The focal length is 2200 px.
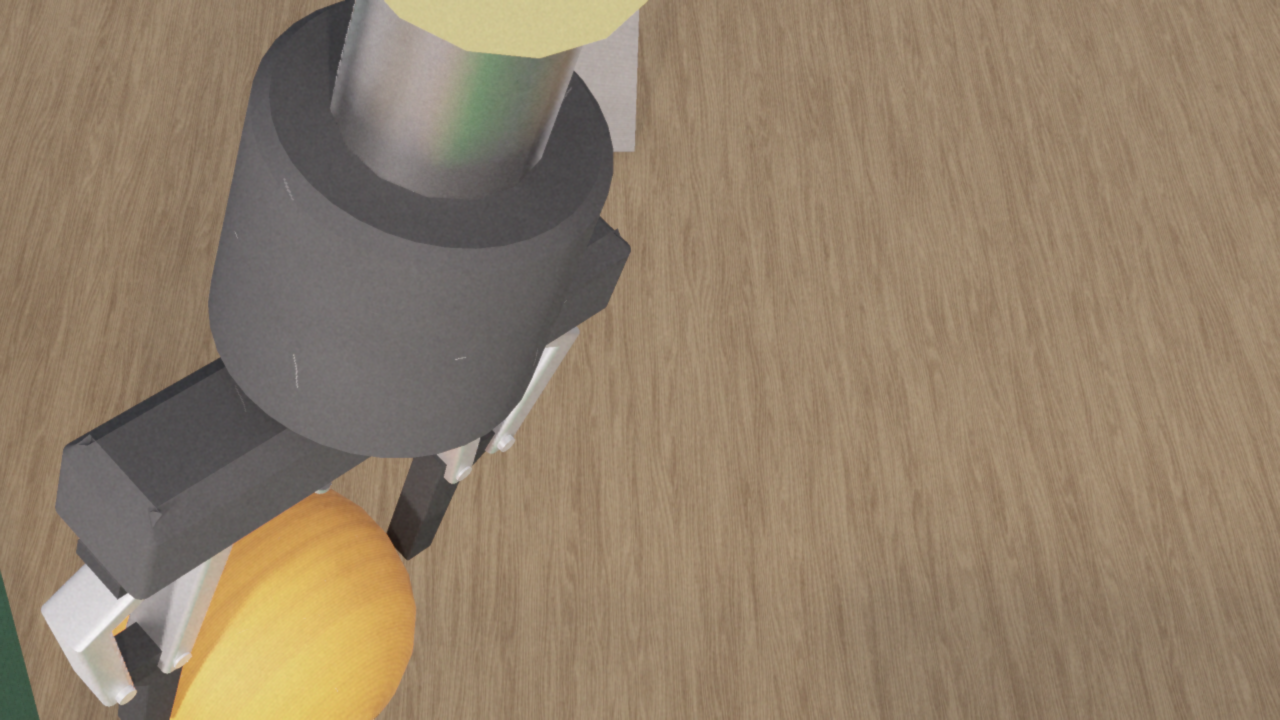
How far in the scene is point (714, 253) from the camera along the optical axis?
2433mm

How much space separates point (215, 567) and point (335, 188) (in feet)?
0.366

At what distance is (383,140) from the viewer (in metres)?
0.382

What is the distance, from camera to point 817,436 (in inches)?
87.82

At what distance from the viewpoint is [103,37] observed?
269.6 cm

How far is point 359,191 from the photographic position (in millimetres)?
385

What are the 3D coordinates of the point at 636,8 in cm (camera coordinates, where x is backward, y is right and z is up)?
(-33.6, -0.1, 5.4)

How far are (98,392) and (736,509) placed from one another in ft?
2.182

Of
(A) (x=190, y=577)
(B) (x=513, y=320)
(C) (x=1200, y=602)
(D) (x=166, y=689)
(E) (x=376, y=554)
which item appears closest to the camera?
(B) (x=513, y=320)

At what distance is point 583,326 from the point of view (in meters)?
2.340

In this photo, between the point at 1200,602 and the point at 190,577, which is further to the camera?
the point at 1200,602

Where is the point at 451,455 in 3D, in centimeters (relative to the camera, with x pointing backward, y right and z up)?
(-52.8, -4.5, -2.3)

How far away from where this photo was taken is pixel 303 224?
1.263 ft

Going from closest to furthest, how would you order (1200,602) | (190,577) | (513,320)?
(513,320) < (190,577) < (1200,602)

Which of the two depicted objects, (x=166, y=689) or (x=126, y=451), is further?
(x=166, y=689)

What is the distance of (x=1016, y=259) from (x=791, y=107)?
35.9 centimetres

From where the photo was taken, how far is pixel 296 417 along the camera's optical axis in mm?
422

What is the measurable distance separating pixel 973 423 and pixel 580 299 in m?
1.801

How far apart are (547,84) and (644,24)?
2.402 m

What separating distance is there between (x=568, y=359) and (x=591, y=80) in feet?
1.193

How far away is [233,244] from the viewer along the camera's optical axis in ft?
1.350

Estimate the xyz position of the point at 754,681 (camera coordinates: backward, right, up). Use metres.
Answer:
(-2.001, 0.104, -0.293)

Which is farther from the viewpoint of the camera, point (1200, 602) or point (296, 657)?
point (1200, 602)
